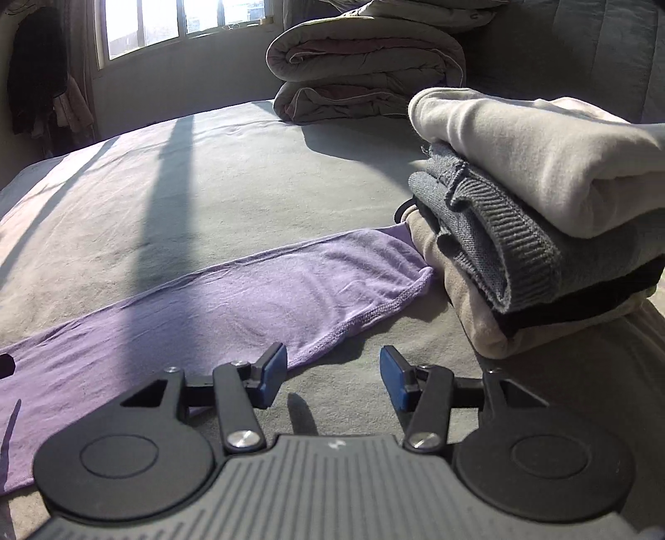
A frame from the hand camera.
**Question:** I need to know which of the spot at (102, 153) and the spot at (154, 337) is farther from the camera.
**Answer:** spot at (102, 153)

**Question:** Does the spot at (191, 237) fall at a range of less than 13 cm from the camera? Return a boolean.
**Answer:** false

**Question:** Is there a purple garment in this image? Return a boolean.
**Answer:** true

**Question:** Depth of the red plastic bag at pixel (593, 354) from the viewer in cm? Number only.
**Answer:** red plastic bag not found

